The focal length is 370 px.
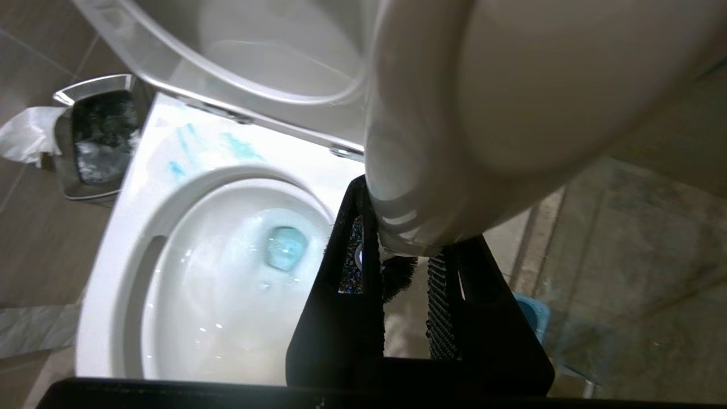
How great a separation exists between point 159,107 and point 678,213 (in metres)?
1.065

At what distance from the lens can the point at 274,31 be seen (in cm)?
32.9

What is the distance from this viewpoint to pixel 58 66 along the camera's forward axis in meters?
0.635

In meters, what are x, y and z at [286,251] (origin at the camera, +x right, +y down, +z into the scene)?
(-0.141, 0.085, 0.652)

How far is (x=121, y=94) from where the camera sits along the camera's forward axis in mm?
661

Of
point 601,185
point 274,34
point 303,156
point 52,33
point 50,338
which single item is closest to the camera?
point 274,34

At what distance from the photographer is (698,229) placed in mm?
822

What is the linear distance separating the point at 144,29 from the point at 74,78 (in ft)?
1.627

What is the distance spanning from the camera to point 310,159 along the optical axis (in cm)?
47.2

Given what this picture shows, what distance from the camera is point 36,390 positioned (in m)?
0.845

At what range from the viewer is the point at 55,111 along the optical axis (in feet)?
1.985

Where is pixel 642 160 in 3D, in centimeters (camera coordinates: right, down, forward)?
(61.1, -9.5, 80.0)

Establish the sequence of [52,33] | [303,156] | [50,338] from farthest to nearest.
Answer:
[50,338] → [52,33] → [303,156]

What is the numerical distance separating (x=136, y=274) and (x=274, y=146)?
0.253m

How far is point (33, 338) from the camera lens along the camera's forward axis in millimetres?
678

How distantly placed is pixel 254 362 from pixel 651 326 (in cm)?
82.2

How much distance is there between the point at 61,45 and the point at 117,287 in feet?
1.522

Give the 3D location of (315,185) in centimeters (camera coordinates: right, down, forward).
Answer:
(-6.4, -2.4, 47.0)

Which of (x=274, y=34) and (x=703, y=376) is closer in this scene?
(x=274, y=34)

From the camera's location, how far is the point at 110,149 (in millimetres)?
694

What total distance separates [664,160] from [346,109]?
0.778m

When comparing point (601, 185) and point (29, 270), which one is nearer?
point (29, 270)
